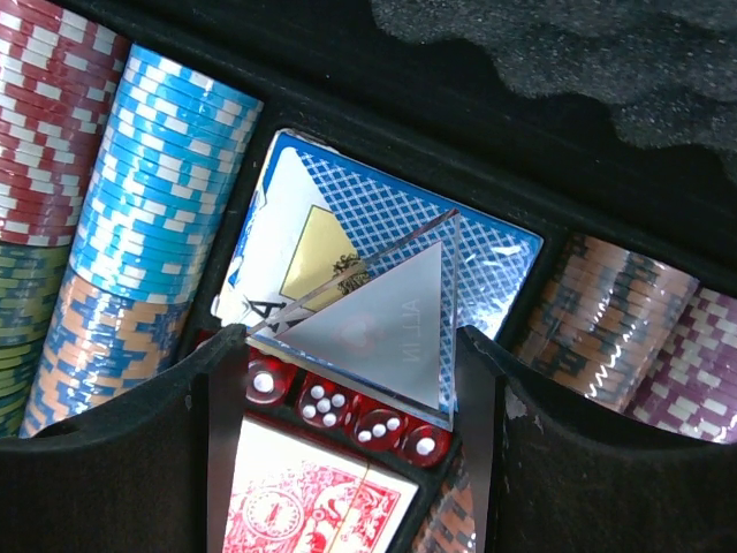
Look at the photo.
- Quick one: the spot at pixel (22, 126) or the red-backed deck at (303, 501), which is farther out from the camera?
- The red-backed deck at (303, 501), I'd say.
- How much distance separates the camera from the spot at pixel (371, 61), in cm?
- Close to 13.6 cm.
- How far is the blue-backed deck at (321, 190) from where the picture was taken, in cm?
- Looks like 15.5 cm.
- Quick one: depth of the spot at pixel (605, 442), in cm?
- Roughly 6.6 cm from the viewpoint.
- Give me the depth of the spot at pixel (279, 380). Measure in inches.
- About 6.7 in.
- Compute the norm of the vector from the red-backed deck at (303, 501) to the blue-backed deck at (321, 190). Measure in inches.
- Straight line: 4.4 in.
